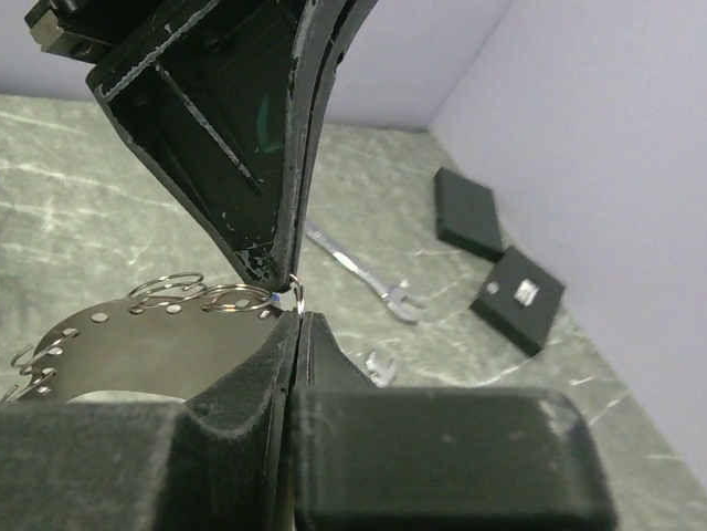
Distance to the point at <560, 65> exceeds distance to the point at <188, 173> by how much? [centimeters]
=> 56.6 centimeters
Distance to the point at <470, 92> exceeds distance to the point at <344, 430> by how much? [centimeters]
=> 82.5 centimeters
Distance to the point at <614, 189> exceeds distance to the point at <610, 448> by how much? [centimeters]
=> 9.0 centimeters
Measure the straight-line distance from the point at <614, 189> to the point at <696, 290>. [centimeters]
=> 16.1 centimeters
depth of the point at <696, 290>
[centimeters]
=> 59.7 centimeters
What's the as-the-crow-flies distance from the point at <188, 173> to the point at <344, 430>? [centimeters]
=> 13.8 centimeters
